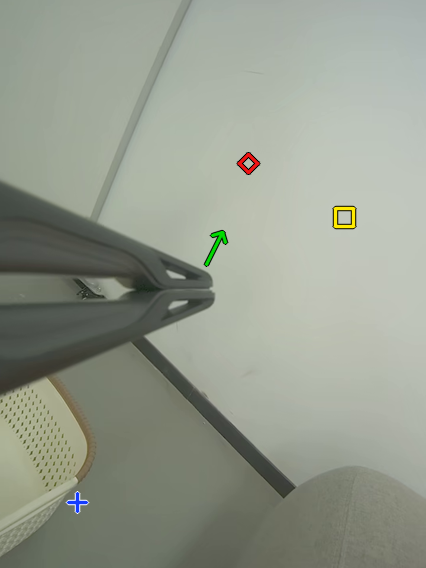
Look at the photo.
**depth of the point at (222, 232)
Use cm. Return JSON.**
{"answer_cm": 82.2}

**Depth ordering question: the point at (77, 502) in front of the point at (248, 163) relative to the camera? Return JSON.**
{"answer": true}

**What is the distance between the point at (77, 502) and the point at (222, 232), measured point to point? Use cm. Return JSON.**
{"answer_cm": 67.6}

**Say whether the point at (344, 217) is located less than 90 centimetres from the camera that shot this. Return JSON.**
{"answer": true}

